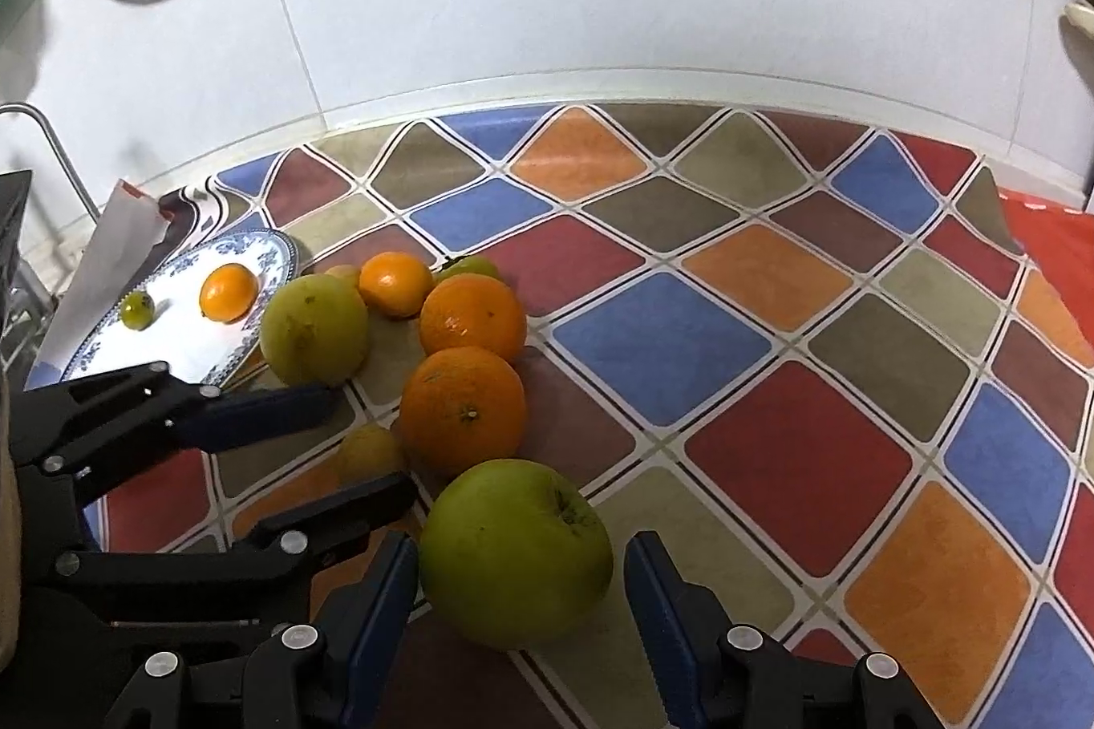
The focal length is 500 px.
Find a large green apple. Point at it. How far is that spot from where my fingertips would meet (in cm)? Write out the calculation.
Where the fingertips would meet: at (524, 545), depth ≈ 12.9 cm
Large green apple: at (516, 553), depth ≈ 10.5 cm
Forward = object depth − fingertip depth = 10.5 − 12.9 = -2.4 cm
Right of the fingertips ≈ -0.2 cm
Down from the fingertips ≈ -0.5 cm
Straight-line distance = √(forward² + right² + down²) = √((-2.4)² + (-0.2)² + (-0.5)²) = 2.5 cm
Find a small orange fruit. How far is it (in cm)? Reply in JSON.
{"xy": [231, 285], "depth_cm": 24.1}
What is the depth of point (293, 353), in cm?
17.6
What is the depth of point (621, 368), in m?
0.192
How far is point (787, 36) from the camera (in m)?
0.229
